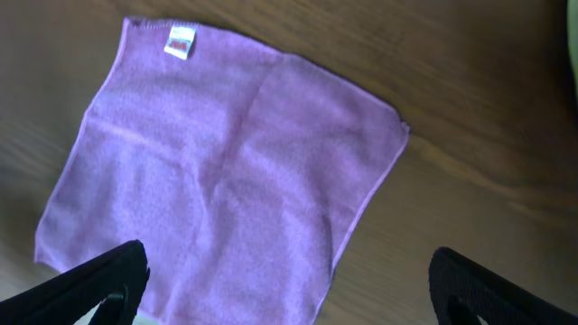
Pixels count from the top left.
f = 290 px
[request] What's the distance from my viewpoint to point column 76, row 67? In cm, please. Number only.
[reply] 28.3
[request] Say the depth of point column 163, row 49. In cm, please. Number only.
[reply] 28.1
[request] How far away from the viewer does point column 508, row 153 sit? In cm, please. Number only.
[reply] 28.4
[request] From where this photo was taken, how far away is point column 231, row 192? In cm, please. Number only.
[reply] 28.3
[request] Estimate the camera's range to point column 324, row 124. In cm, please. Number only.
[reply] 28.3
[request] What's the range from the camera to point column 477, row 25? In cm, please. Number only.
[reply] 27.9
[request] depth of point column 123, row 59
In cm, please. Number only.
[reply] 28.1
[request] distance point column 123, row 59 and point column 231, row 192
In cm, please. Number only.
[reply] 16.6
